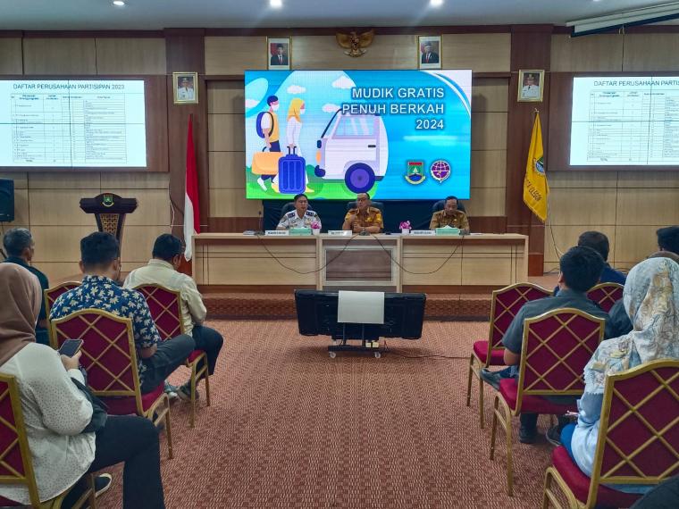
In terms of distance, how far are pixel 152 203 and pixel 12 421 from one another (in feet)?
20.0

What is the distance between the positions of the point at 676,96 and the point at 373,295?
214 inches

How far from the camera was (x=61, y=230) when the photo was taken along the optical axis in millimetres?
7164

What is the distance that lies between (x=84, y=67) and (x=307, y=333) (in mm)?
5202

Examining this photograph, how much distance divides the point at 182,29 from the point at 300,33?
4.94 ft

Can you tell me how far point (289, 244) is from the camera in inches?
207

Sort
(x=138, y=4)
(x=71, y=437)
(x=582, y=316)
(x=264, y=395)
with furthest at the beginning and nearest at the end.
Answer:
(x=138, y=4) > (x=264, y=395) > (x=582, y=316) > (x=71, y=437)

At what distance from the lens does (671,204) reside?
274 inches

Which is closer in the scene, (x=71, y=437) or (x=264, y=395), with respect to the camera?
(x=71, y=437)

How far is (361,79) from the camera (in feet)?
21.7

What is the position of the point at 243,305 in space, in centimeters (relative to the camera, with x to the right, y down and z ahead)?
(-95, 51, 521)

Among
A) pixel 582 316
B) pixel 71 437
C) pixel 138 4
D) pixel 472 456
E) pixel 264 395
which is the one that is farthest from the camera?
pixel 138 4

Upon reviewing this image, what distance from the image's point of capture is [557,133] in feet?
22.2

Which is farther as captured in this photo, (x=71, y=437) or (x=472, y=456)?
(x=472, y=456)

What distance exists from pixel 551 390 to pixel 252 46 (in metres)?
6.01

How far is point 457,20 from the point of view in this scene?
6555mm

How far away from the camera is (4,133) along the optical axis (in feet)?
22.6

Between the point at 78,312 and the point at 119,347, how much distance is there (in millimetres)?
208

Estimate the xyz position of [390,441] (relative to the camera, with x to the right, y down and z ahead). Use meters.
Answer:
(0.26, 0.94, 2.64)

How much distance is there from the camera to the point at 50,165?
6.96 m

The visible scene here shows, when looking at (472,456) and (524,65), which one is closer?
(472,456)

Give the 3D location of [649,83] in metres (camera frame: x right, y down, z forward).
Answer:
(3.92, -2.16, 6.65)

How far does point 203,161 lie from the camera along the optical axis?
6969 millimetres
